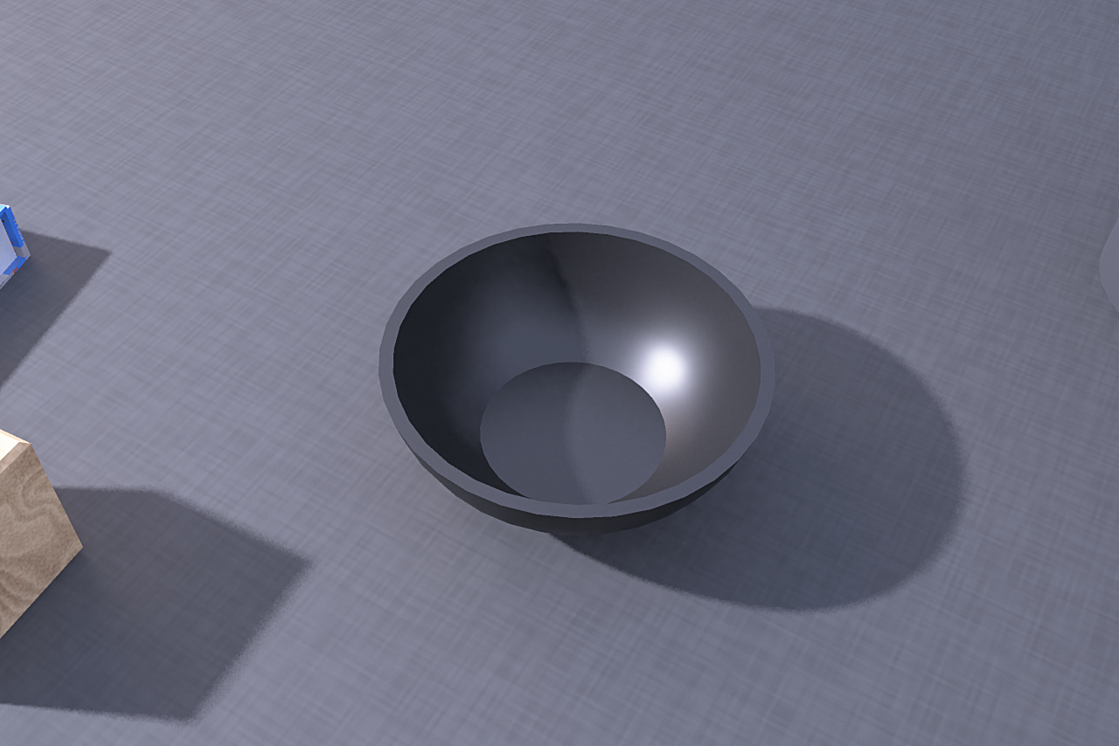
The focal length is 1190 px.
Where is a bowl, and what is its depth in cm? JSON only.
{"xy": [576, 376], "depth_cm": 28.0}
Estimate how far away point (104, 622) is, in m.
0.239
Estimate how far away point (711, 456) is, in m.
0.251
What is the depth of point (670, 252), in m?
0.271
